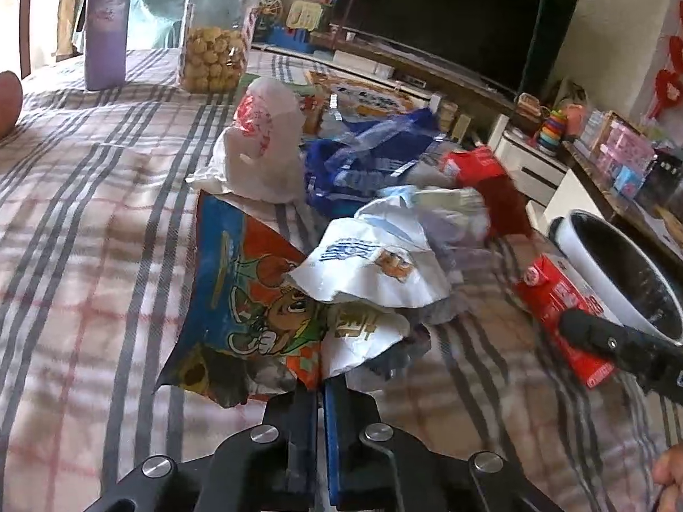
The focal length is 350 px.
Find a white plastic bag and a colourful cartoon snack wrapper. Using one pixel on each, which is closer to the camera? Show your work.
White plastic bag: pixel (255, 162), depth ≈ 20.1 cm
Colourful cartoon snack wrapper: pixel (252, 333), depth ≈ 11.1 cm
Depths: 11.1 < 20.1
Closer to the camera: colourful cartoon snack wrapper
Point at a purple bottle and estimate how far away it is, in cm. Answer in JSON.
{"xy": [107, 42], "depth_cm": 30.9}
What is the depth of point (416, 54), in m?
1.477
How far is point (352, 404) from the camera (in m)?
0.093
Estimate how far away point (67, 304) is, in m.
0.143
